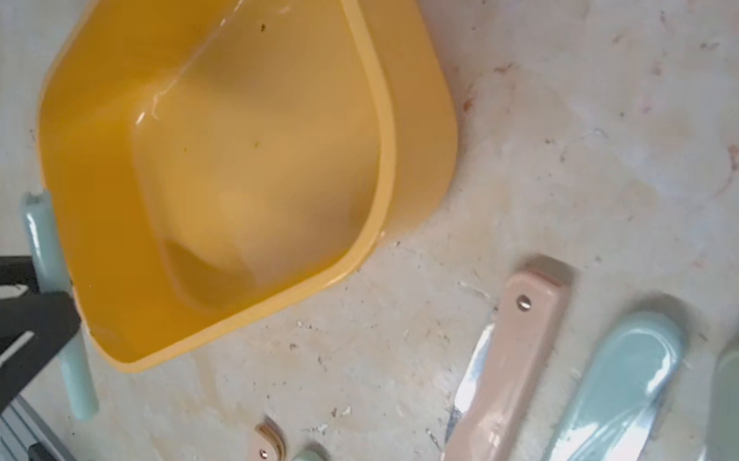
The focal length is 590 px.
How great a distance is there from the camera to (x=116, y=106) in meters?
0.341

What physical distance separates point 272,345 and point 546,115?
18.8 cm

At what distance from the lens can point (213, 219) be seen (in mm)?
339

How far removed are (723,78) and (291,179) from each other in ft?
0.605

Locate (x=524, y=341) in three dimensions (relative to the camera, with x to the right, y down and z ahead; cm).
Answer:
(5.6, 3.9, 22.8)

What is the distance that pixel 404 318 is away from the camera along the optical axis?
10.61 inches

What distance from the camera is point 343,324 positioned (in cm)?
29.3

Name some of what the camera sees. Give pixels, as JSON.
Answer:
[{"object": "knife", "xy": [82, 387]}]

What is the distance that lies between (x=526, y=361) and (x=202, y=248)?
0.202 meters

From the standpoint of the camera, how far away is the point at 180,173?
35.0 centimetres

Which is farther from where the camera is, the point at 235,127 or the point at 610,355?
the point at 235,127

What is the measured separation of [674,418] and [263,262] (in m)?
0.198

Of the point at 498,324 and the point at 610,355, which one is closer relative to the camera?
the point at 610,355

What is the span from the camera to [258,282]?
32.3cm

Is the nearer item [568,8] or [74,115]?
[568,8]

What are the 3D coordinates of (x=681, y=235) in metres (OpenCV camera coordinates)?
(0.098, 0.001, 0.200)

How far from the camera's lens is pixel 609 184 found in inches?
8.27

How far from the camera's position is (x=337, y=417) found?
0.305 m
